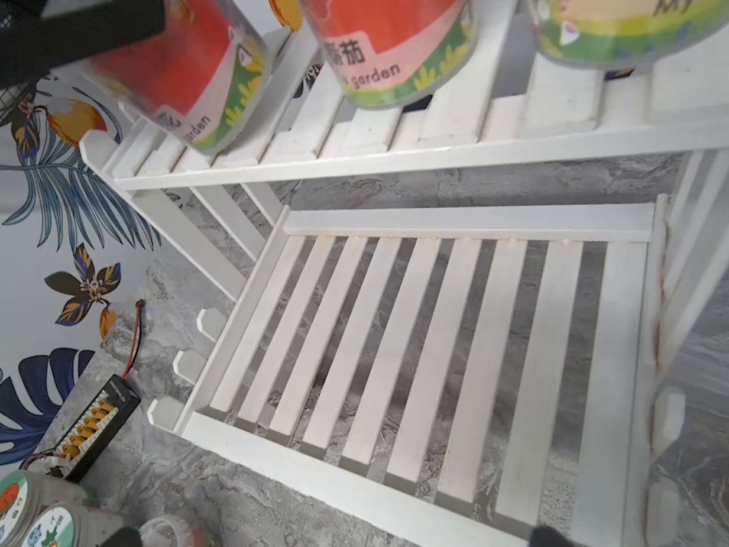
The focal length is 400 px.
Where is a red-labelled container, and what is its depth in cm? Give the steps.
Position in the image: (194, 73)
Edge pixels: (147, 116), (239, 11)
Size in pixels = √((239 - 147)² + (116 - 11)²) = 140 px
True size ≈ 5.6 cm
Depth = focal length × true size / size in pixels = 400 × 5.6 / 140 = 16.0 cm
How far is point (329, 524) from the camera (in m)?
0.367
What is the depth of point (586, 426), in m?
0.205
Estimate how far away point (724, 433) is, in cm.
28.3
